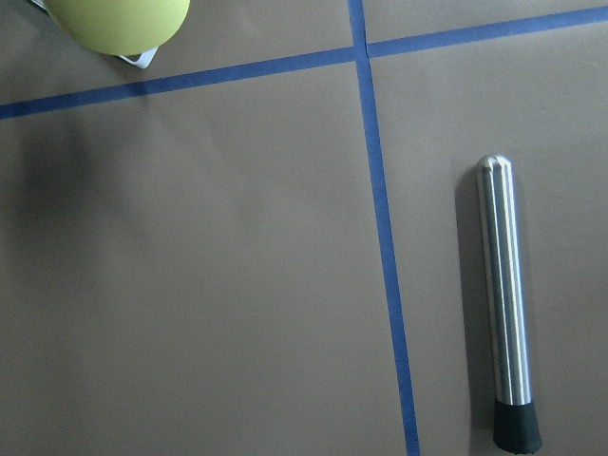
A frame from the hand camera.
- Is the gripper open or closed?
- Can't tell from this photo.
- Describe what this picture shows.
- A shiny metal rod with a black end lies on a grey-brown surface marked with blue lines, and part of a rounded yellow-green object is at the top left.
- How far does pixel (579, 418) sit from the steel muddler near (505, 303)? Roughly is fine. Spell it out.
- twelve centimetres
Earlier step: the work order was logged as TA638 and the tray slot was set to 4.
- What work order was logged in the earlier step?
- The work order was TA638.
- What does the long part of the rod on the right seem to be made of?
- It seems to be made of shiny metal, perhaps steel.
